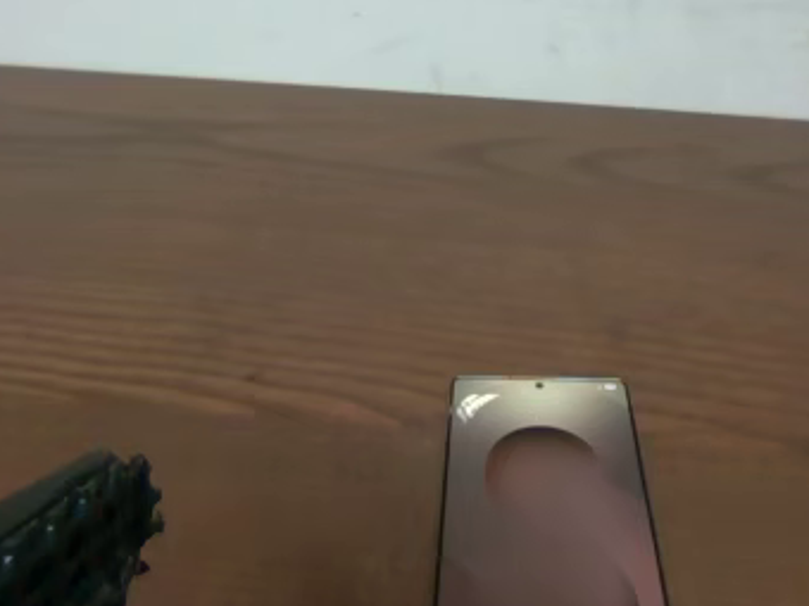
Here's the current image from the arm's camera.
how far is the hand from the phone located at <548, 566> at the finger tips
19.2 centimetres.
